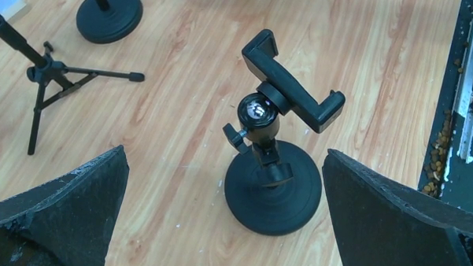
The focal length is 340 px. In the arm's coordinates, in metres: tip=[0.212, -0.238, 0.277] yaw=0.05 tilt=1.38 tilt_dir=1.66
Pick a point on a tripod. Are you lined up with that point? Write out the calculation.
Tripod: at (49, 70)
Going straight down, the gripper lands at: (269, 240)
Offset right in the image ≈ -0.271 m
Offset up in the image ≈ 0.205 m
Image right, in the arm's axes = (cos(yaw), sin(yaw)) = (cos(0.05), sin(0.05)) = (0.999, 0.050)
Image up, in the arm's axes = (-sin(yaw), cos(yaw)) = (-0.050, 0.999)
Move = offset right × image right + offset up × image up = -0.271 × (0.999, 0.050) + 0.205 × (-0.050, 0.999) = (-0.281, 0.191) m
Goal = tip + move = (0.212, -0.238) + (-0.281, 0.191) = (-0.069, -0.047) m
Distance to move = √((-0.281)² + 0.191²) = 0.340 m
Lined up (within 0.02 m)? 0.340 ≥ 0.02, so no
